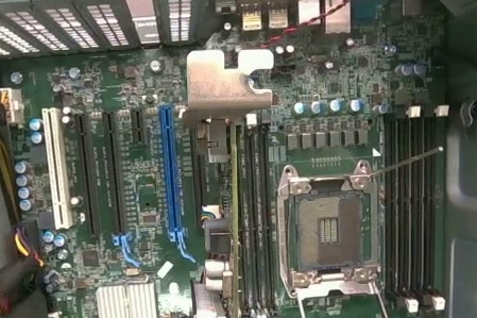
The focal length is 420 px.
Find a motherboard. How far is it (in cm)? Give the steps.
Location: (122, 186)
Edges: (18, 195), (441, 195)
Size in pixels = 441 - 18 = 423 px
Physical size ≈ 31.7 cm
Depth = focal length × physical size / size in pixels = 420 × 31.7 / 423 = 31.5 cm
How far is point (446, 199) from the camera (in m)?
0.316
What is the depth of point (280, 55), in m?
0.297
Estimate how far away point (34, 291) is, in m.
0.285
